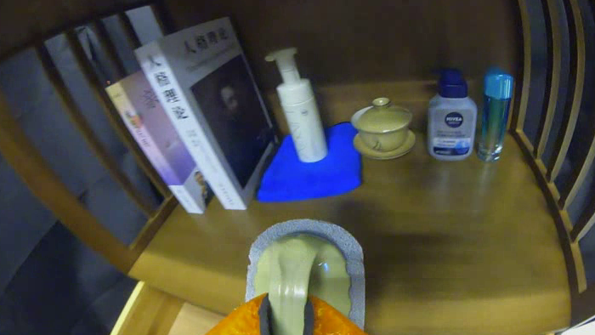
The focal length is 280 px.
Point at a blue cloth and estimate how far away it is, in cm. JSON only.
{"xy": [296, 181], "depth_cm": 35.0}
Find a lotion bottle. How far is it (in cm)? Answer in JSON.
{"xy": [296, 89], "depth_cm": 31.4}
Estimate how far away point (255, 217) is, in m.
0.348
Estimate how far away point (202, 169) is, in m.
0.324
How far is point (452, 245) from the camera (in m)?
0.243
